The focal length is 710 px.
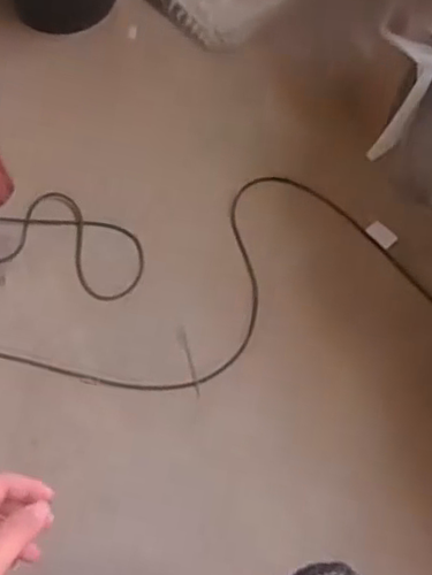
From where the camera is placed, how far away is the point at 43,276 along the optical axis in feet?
4.838

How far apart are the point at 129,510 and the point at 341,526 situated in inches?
14.83

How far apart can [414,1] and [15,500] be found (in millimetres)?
1167

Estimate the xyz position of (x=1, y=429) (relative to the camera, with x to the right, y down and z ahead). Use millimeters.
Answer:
(-382, 250, 1292)

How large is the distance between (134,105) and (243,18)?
1.371ft

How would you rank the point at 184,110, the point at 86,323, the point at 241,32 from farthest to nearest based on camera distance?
1. the point at 241,32
2. the point at 184,110
3. the point at 86,323

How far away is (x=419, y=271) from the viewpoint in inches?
61.86

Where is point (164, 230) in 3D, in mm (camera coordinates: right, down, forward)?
(-111, -122, 1505)

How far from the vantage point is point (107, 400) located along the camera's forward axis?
4.511ft

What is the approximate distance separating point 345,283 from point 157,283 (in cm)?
38.0

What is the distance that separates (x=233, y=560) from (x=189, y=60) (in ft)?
3.635

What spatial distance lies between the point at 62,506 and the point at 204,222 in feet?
2.005

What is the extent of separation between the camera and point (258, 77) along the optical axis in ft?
5.446

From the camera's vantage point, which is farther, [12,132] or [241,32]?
[241,32]

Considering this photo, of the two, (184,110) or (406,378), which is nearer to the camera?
(406,378)

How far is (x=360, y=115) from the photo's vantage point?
5.012 feet

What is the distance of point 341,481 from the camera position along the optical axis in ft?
4.443

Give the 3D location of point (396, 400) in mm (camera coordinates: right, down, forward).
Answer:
(330, 203, 1357)

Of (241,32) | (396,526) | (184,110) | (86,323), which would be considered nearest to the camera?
(396,526)

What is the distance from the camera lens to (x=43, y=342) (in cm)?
142.0

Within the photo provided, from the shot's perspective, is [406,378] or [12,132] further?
[12,132]

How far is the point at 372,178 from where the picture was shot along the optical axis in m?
1.557

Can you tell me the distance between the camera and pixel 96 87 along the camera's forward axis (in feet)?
5.348
